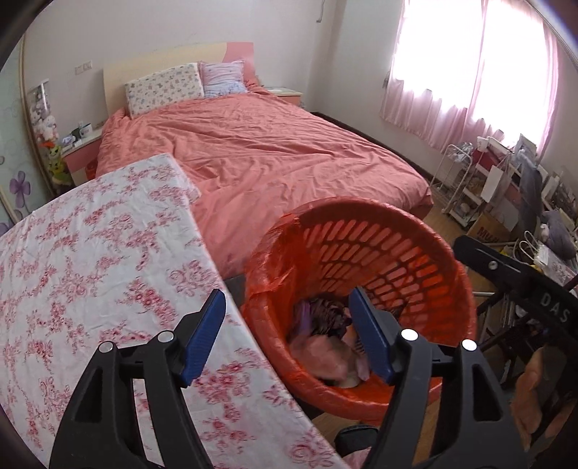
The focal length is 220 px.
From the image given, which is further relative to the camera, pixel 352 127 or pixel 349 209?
pixel 352 127

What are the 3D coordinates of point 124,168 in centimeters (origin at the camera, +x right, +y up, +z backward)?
(-29.3, 12.0, -30.7)

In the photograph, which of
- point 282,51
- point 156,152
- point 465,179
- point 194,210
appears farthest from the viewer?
point 282,51

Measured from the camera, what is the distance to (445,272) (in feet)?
0.836

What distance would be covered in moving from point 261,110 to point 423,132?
1.612m

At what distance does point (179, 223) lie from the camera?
0.763ft

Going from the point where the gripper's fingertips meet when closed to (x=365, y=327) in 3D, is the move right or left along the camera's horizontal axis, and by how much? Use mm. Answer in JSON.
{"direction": "right", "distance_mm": 35}

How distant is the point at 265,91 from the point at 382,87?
1.329 m

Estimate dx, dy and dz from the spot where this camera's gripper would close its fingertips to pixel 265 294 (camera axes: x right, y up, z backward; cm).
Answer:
(-2.0, -1.8, -6.3)

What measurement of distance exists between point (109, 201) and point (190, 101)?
1713mm

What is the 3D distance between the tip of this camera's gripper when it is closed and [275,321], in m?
0.073

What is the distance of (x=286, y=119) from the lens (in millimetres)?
1277

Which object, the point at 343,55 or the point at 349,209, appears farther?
the point at 343,55

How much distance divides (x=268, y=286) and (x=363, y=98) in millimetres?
2774

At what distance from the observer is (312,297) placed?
0.428 m

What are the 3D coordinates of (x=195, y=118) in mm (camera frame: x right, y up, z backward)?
(-605, 772, -1233)

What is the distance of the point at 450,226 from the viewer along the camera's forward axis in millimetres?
1500

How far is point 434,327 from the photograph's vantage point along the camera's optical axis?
0.243 metres

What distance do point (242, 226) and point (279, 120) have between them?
0.965 m

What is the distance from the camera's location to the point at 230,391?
0.126 metres

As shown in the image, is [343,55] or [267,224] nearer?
[267,224]

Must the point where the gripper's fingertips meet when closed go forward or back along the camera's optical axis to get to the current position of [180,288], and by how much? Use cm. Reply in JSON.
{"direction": "forward", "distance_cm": 4.7}

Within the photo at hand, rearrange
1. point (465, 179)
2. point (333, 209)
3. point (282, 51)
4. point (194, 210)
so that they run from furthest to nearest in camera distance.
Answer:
point (282, 51) → point (465, 179) → point (194, 210) → point (333, 209)

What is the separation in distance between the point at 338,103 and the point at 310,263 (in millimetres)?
2838

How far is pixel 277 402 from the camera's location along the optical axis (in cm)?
12.5

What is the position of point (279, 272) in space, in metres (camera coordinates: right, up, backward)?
(-0.009, -0.039, -0.232)

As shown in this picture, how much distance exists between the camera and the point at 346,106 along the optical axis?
95.77 inches
